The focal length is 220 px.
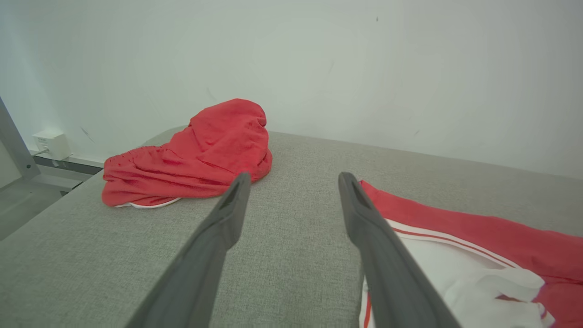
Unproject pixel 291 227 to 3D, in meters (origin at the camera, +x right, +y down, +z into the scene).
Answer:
(-0.001, 0.057, 0.238)

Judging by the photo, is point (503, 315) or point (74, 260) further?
point (74, 260)

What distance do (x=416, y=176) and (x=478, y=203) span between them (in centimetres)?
8.8

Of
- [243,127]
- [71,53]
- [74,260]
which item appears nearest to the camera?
[74,260]

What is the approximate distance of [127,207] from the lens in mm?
249

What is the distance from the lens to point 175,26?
0.545m

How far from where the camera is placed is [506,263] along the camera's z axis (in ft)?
0.656

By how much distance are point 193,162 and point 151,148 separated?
0.271 feet

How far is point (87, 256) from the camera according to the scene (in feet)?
0.646

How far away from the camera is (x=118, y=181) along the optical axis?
24.6cm

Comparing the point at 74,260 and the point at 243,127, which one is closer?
the point at 74,260

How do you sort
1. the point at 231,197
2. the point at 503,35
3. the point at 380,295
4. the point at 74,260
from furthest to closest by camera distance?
the point at 503,35 → the point at 74,260 → the point at 231,197 → the point at 380,295

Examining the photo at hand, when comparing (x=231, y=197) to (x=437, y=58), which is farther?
(x=437, y=58)

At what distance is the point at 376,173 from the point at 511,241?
0.173 meters

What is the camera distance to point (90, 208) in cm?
24.8

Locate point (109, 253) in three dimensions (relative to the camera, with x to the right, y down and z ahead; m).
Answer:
(-0.173, 0.075, 0.201)

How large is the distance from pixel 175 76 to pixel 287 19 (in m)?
0.341

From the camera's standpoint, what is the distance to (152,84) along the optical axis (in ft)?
2.048

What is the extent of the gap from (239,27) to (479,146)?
2.338ft

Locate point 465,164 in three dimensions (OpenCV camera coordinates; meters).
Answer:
(0.338, -0.020, 0.424)

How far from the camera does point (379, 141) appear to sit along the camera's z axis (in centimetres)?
62.8

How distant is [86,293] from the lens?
17.1cm

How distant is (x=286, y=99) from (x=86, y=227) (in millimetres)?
500
